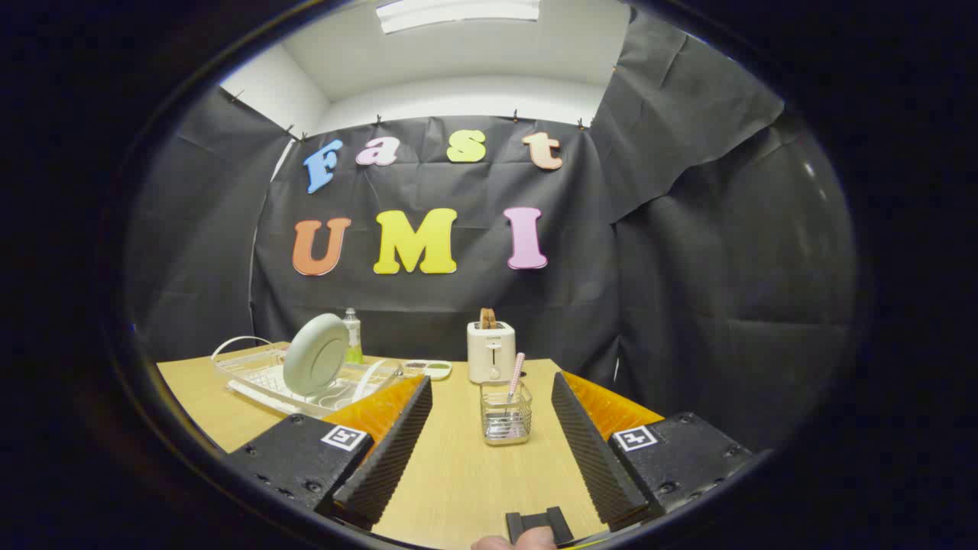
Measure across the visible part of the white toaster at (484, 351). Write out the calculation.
Real size ≈ 12.1 cm
Edges: (467, 352), (515, 351)
Apparent size = √((515 − 467)² + (352 − 351)²) = 48 px
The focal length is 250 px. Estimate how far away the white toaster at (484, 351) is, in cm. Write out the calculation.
Distance = focal length × real size / apparent size = 250 × 12.1 / 48 = 63.0 cm
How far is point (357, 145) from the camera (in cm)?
96.1
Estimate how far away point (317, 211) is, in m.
0.90
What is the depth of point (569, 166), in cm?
103.6
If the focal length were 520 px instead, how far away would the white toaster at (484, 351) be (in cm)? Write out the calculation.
Distance = focal length × real size / apparent size = 520 × 12.1 / 48 = 131.1 cm
